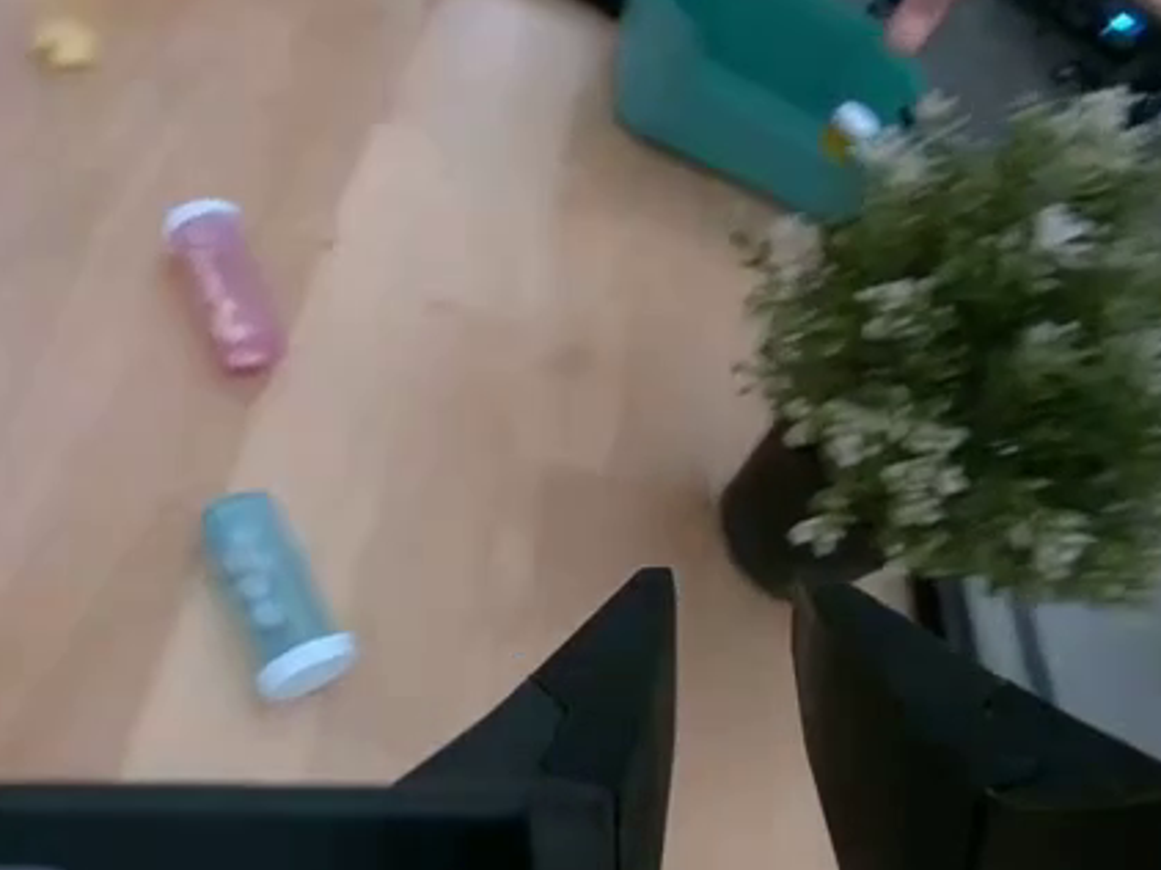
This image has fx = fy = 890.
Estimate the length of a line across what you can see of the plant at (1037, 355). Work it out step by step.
Physical size ≈ 15.1 cm
Opposite edges: (1037, 105), (1037, 596)
Size in the image = 596 - 105 = 491 px
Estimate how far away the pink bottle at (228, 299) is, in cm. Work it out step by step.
Physical size ≈ 6.5 cm
Opposite edges: (194, 202), (255, 374)
Size in the image = √((255 - 194)² + (374 - 202)²) = 182 px
Depth = focal length × physical size / size in the image = 890 × 6.5 / 182 = 31.8 cm
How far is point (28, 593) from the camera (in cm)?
25.0
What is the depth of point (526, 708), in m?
0.069
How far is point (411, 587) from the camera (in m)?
0.307
